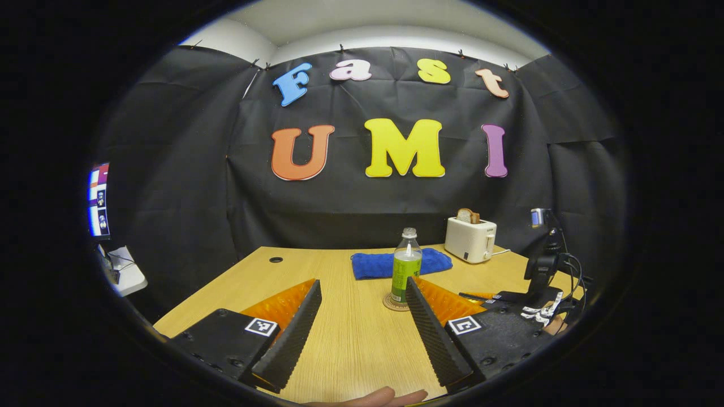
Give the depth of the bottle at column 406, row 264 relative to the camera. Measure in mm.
about 312 millimetres

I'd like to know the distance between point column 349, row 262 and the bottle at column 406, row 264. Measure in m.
about 0.315 metres

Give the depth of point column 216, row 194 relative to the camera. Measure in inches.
about 24.2 inches

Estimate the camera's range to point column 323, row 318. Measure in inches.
about 11.1 inches

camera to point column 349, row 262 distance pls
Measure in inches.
about 23.0 inches

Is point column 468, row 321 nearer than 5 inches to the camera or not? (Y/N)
Y

